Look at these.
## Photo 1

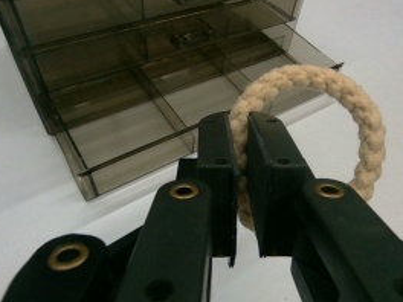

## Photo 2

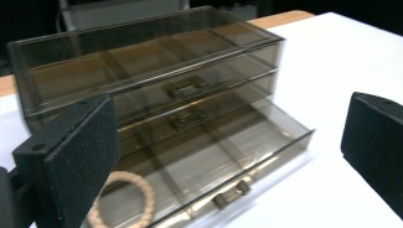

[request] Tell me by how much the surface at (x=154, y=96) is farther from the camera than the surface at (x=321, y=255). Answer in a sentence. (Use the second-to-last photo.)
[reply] It's 206 mm farther away.
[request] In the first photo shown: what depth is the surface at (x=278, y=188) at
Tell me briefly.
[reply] Roughly 80 mm from the viewpoint.
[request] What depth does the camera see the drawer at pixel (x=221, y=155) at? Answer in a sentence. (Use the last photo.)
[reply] The depth is 287 mm.
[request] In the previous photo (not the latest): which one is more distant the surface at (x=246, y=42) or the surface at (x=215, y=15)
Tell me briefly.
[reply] Farther: the surface at (x=246, y=42)
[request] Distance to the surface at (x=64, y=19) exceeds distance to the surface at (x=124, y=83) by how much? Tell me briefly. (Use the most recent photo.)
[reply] 1384 mm, approximately.
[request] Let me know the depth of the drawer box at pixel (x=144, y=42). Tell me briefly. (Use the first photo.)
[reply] Depth: 234 mm.
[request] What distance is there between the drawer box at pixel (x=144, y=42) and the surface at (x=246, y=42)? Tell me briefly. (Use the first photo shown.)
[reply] 99 mm or so.
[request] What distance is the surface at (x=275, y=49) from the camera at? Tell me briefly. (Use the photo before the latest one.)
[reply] About 319 mm.
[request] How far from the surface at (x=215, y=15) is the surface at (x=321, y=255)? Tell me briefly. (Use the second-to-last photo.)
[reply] About 224 mm apart.
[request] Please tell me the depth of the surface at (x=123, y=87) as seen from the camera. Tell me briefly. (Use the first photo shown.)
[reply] Maybe 258 mm.
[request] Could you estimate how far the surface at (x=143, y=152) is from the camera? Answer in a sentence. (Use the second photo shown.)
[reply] I'd estimate 259 mm.
